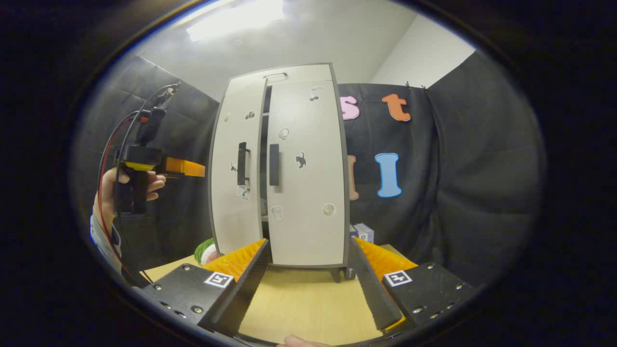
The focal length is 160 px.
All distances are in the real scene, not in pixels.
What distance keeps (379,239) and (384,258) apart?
972mm

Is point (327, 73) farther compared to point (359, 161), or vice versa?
point (359, 161)

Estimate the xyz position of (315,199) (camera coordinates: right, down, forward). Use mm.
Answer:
(21, 81, 480)

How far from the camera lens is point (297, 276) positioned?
0.501 m

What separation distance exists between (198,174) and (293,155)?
0.302m

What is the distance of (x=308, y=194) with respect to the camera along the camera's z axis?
48.3 cm

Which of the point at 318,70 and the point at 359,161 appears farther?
the point at 359,161

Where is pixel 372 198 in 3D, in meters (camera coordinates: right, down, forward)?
(0.395, 0.154, 0.906)

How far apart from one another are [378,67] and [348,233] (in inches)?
99.13

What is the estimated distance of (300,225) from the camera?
475 mm

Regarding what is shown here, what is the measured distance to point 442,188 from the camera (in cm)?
77.7

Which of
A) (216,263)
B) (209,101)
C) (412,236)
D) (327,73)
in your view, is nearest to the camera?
(216,263)

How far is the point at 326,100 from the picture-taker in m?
0.508

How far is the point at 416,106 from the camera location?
0.840 metres

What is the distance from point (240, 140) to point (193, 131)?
2.283 ft

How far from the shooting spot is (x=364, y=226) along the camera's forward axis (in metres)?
0.637

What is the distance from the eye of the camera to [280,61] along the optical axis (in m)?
1.540

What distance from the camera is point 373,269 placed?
0.085 m

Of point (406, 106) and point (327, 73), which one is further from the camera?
point (406, 106)

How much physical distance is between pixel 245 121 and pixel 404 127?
3.173 ft

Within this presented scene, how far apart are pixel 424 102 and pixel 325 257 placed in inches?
52.48

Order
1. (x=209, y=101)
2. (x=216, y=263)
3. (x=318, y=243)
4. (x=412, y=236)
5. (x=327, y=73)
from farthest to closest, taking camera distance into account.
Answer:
1. (x=209, y=101)
2. (x=412, y=236)
3. (x=327, y=73)
4. (x=318, y=243)
5. (x=216, y=263)

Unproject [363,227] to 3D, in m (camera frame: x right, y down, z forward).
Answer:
(0.233, 0.248, 0.608)
